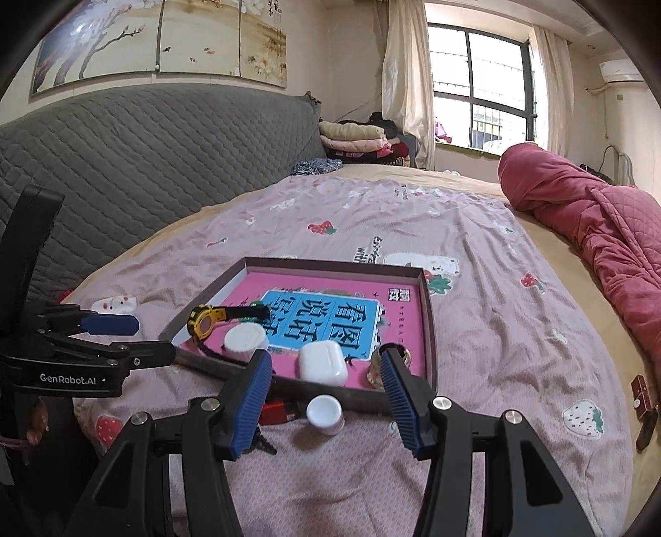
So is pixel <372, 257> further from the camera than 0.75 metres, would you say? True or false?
False

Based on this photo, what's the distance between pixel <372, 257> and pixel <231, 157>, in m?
My estimate is 0.865 metres.

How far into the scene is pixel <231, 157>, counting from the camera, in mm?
Roughly 949 millimetres.

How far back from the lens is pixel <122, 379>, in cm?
The depth is 9.8 centimetres.

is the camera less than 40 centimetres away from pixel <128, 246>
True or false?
False

